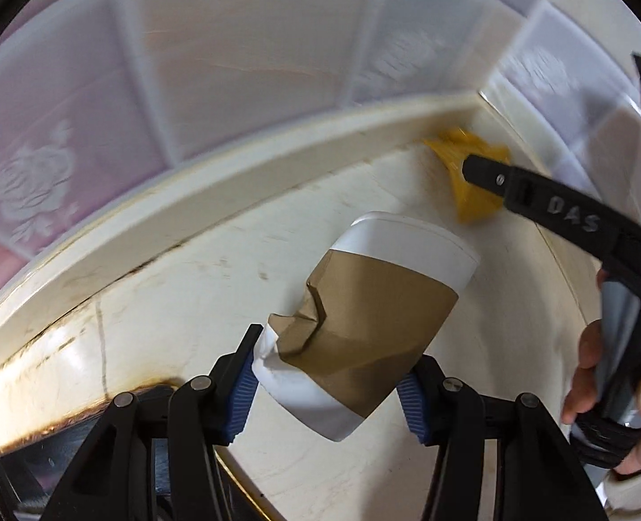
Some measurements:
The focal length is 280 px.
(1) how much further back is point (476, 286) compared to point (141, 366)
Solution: 4.9 centimetres
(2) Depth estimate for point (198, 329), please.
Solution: 12.5 centimetres
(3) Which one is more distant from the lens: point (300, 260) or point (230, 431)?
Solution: Point (300, 260)
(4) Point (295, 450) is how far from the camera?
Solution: 11.3 centimetres
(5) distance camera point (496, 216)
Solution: 18.7 centimetres
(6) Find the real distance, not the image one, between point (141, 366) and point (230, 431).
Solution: 8.4 centimetres
